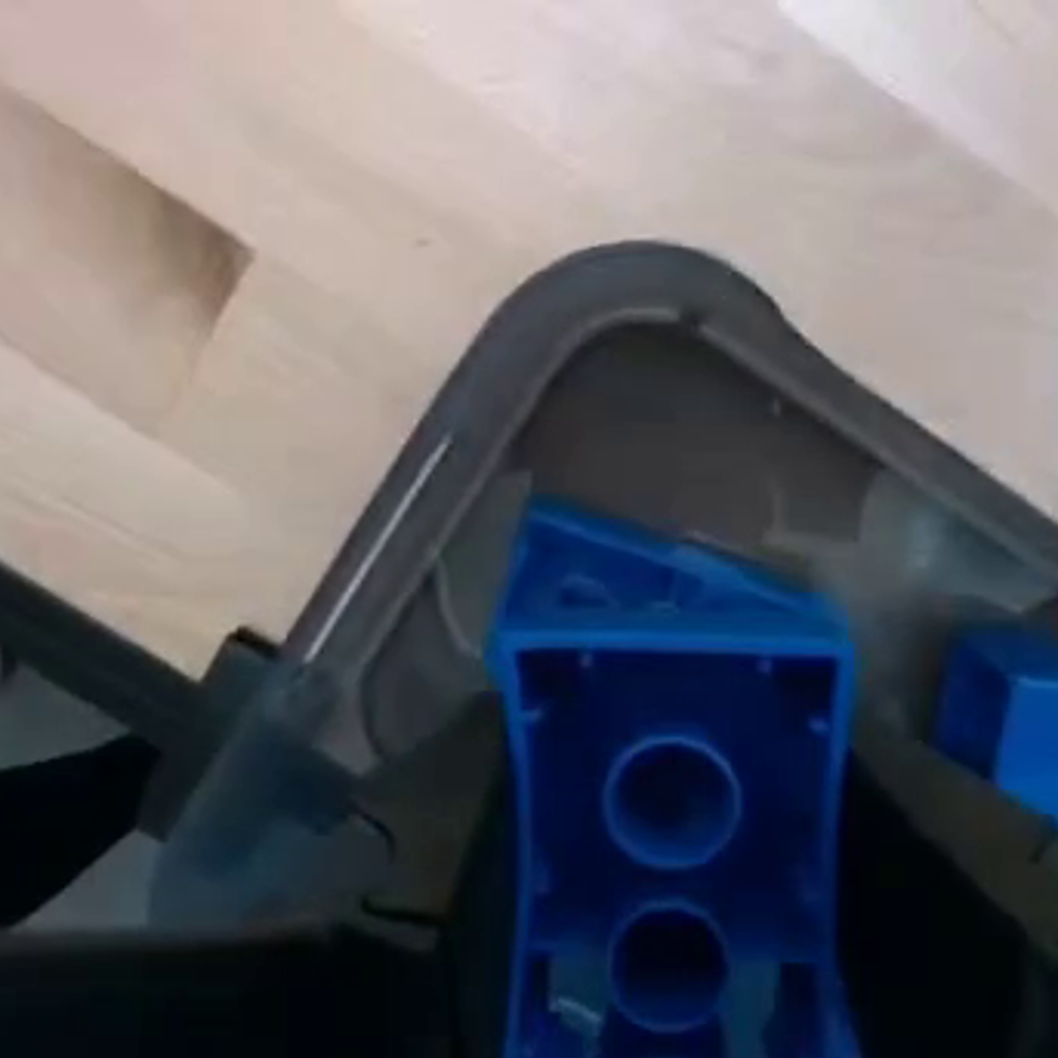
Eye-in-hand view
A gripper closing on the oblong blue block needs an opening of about 1.1 cm.
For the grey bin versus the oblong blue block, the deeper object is the grey bin.
